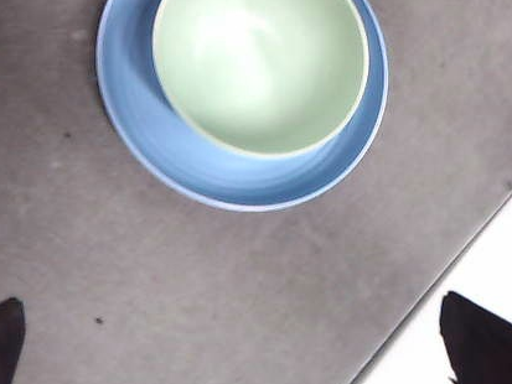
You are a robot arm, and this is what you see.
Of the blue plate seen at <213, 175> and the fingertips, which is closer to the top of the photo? the blue plate seen at <213, 175>
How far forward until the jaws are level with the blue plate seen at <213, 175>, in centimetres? 25.5
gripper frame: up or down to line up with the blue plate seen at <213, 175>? down
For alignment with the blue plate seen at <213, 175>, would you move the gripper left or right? left
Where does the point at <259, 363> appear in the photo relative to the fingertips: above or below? below
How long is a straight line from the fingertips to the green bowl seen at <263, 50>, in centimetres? 30.3
